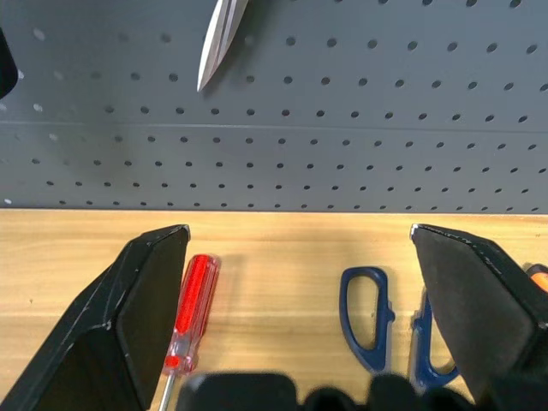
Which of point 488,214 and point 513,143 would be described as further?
point 488,214

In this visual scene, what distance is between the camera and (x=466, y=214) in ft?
1.021

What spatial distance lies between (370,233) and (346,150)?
8.2 cm

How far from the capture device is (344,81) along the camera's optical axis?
0.699 ft

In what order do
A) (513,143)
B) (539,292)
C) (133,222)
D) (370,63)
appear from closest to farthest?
(539,292) < (370,63) < (513,143) < (133,222)

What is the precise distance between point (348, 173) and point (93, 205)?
230 millimetres

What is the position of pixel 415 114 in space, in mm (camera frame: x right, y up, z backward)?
(98, 64, -231)

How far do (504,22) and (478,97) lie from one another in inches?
1.84

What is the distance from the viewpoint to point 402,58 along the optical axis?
0.662 ft

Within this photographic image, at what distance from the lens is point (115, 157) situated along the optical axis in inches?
10.43

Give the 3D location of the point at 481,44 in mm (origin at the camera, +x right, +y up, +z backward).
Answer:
(122, 95, -195)

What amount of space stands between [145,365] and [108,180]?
0.247 metres

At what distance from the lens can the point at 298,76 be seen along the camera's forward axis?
0.691ft

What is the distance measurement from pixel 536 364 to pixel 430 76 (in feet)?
0.630

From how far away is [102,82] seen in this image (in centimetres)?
21.5

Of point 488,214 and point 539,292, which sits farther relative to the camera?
point 488,214

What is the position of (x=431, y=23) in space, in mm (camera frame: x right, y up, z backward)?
(89, 103, -187)

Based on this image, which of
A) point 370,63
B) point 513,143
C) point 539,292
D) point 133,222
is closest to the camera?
point 539,292

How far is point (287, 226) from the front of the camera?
11.71 inches

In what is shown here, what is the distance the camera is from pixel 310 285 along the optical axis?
262 mm

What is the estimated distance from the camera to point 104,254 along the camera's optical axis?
10.98 inches

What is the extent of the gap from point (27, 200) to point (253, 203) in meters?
0.208
